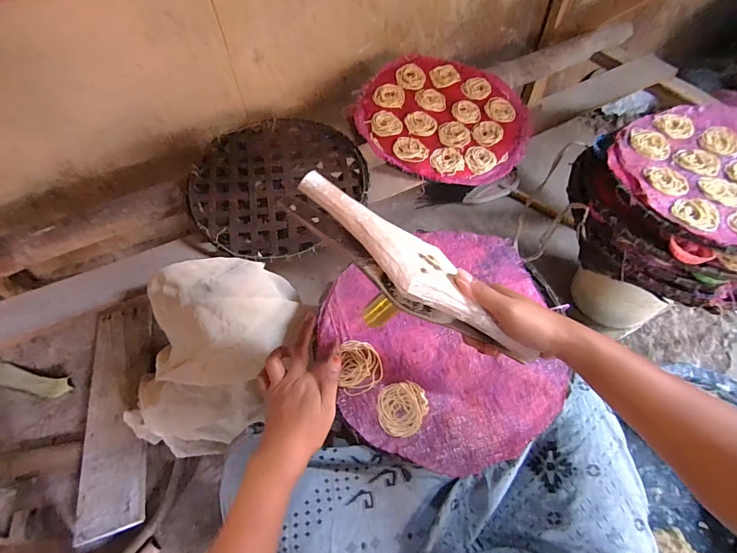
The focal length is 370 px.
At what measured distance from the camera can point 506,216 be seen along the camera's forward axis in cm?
116.5

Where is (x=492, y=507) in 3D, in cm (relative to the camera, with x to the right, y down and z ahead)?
(16.0, 29.8, 47.5)

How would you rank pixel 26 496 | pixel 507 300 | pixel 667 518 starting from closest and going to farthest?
pixel 507 300
pixel 667 518
pixel 26 496

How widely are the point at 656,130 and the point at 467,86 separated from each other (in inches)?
15.81

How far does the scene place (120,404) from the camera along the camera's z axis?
2.837 feet

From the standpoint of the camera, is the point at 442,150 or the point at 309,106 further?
the point at 309,106

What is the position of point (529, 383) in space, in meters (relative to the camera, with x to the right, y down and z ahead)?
(0.207, 0.137, 0.474)

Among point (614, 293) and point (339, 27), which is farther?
point (339, 27)

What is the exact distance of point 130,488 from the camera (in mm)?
745

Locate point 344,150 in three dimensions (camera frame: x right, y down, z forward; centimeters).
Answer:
(-5.2, -26.9, 80.9)

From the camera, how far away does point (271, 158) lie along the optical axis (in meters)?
0.79

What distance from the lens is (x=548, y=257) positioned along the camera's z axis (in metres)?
1.04

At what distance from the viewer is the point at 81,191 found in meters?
0.97

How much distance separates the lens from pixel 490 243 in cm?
60.9

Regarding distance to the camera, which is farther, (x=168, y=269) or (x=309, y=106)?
(x=309, y=106)

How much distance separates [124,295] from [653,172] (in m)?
0.94

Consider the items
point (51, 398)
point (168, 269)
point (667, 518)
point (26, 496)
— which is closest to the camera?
point (168, 269)

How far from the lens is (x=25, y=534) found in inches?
29.52

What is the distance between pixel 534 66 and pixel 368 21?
0.44 m

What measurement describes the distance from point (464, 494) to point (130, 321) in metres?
0.96

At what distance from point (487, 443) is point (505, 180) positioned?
975mm

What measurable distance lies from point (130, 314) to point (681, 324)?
144.8 cm

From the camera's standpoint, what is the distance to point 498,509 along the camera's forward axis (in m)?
0.49
